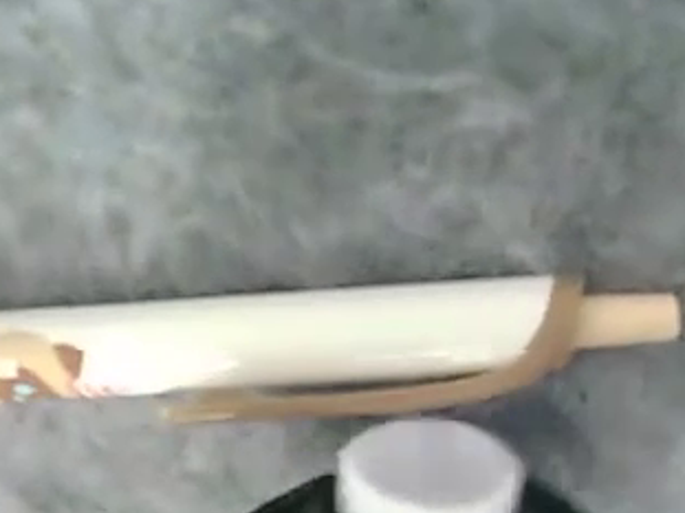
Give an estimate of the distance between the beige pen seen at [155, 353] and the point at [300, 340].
About 1.6 centimeters
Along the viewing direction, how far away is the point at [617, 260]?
About 11.2 centimeters
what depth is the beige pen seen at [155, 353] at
About 11.2 centimeters
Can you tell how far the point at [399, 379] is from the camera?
About 11.0 centimeters
